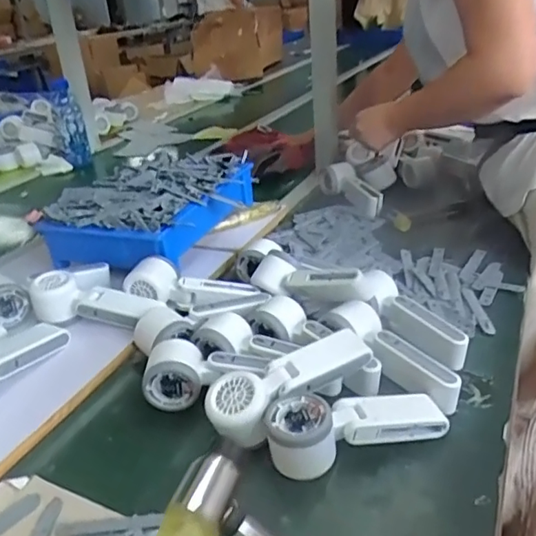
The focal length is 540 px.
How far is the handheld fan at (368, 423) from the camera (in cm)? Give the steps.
Opposite edges: (268, 448), (436, 405)
Physical size ≈ 16.1 cm
Size in pixels = √((436 − 268)² + (448 − 405)²) = 173 px
Depth = focal length × physical size ÷ size in pixels = 540 × 16.1 ÷ 173 = 50.3 cm
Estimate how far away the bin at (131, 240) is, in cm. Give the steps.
Opposite edges: (50, 256), (253, 199)
Physical size ≈ 33.6 cm
Size in pixels = √((253 − 50)² + (256 − 199)²) = 211 px
Depth = focal length × physical size ÷ size in pixels = 540 × 33.6 ÷ 211 = 86.0 cm
